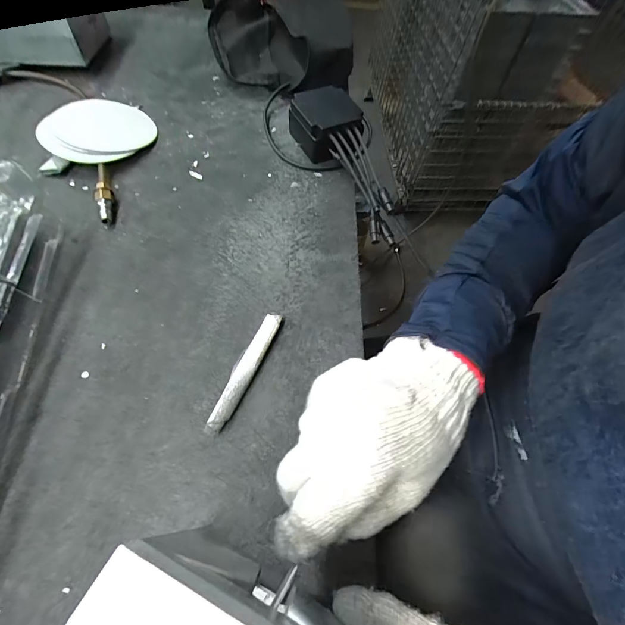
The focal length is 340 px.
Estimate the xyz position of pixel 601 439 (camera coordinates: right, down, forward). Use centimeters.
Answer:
(15.1, 6.6, 17.7)

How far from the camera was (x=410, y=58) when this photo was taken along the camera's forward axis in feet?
4.996

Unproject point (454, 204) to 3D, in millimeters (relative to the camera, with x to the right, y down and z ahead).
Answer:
(606, -461, 1444)

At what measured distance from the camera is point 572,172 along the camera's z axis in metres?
0.251

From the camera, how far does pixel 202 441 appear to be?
27.7 centimetres

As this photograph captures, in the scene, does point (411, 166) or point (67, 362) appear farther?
point (411, 166)

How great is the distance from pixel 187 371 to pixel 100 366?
0.077 m

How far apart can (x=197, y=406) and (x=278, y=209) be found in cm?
24.3

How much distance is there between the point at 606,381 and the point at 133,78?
679 mm

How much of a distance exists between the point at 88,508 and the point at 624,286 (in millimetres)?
355

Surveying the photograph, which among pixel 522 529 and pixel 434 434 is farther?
pixel 522 529

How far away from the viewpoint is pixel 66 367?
30.0 centimetres

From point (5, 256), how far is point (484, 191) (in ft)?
5.070

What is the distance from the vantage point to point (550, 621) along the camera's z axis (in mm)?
291

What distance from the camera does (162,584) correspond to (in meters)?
0.132

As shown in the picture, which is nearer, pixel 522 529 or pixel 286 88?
pixel 522 529

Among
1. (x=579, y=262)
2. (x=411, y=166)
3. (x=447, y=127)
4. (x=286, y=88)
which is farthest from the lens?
(x=411, y=166)

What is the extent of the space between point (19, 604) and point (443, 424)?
0.987ft

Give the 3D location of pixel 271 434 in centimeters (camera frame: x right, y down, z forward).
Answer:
(-3.4, 10.2, 28.3)

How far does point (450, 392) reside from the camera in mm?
213

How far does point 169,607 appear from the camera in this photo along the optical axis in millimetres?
129

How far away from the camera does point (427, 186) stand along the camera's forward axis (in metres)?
1.354

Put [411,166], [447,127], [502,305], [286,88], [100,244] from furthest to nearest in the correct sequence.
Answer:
[411,166] → [447,127] → [286,88] → [100,244] → [502,305]
